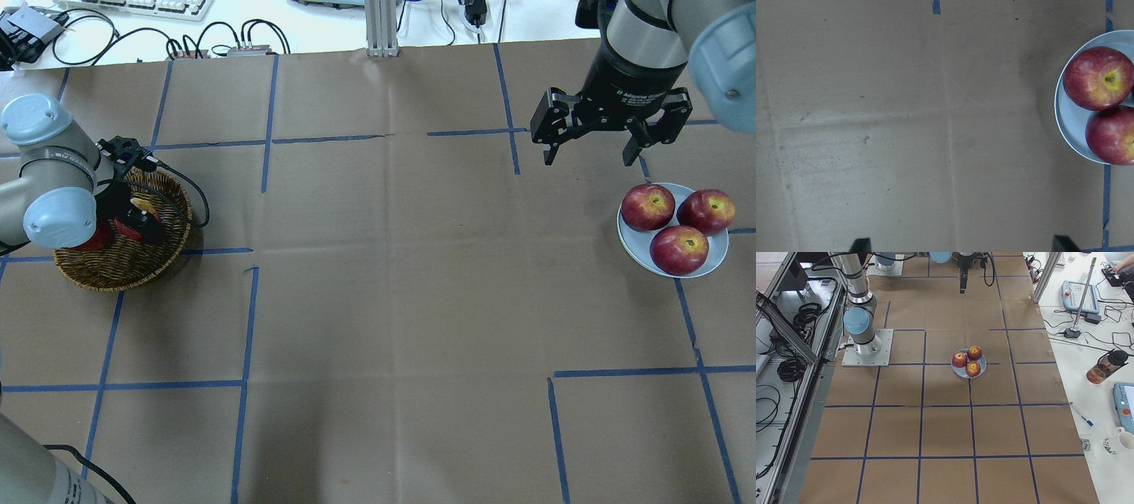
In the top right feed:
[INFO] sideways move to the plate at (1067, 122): 17cm to the right
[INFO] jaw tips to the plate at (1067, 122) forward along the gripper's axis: 27cm
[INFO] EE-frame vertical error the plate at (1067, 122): 5cm up
